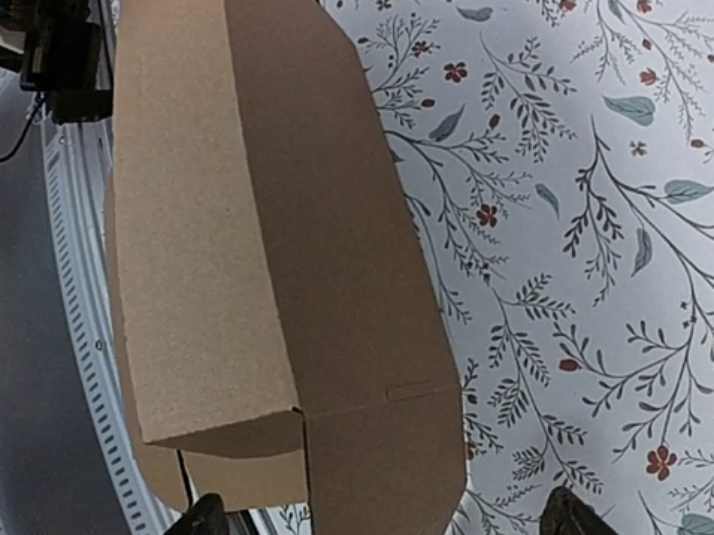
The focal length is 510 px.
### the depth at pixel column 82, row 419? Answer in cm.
Close to 45.7 centimetres.

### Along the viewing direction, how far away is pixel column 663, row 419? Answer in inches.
It's about 9.4 inches away.

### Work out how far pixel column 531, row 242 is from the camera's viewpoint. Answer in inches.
Roughly 11.3 inches.

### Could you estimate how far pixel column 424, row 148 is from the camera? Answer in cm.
Close to 32.8 centimetres.

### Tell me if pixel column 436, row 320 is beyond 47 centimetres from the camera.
No.

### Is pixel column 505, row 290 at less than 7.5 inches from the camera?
No.

